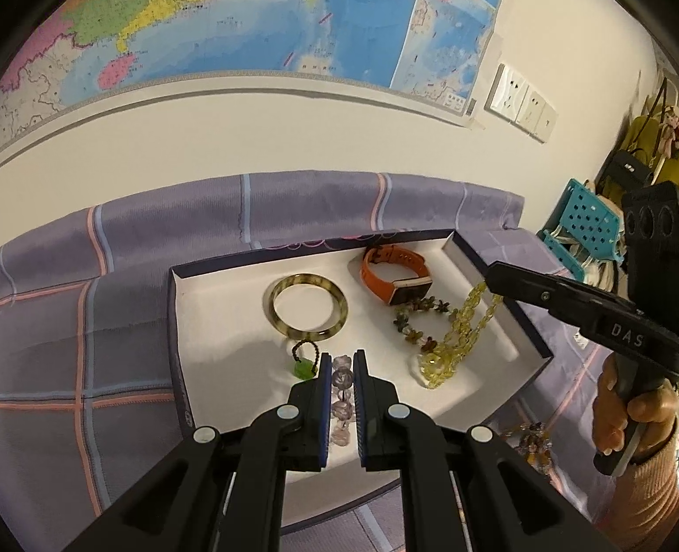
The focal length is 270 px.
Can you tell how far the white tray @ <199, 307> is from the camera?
7.4 in.
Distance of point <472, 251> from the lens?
11.0 in.
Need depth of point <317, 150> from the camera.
10.9 in.
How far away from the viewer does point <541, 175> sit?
19.4 in.
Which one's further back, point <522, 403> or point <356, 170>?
Point <356, 170>.
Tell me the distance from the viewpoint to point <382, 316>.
8.7 in.
